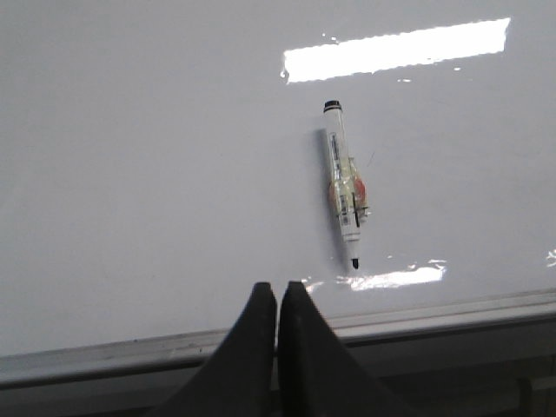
i need the depth for the spot at pixel (43, 309)
I need it in inches. Number only.
12.8

Quick one: depth of the spot at pixel (327, 114), in inches? Number only.
13.5

Verify: the spot at pixel (281, 321) has smaller depth from the camera than the spot at pixel (88, 330). Write 1 for yes and 0 for no.
1

Camera distance of the spot at pixel (497, 330), in inches? Number only.
13.0

Q: distance between the spot at pixel (326, 91) and the spot at pixel (88, 330), in inches? Number only.
10.6

what depth is the spot at pixel (404, 47) at
I need it in inches. Number only.
15.2

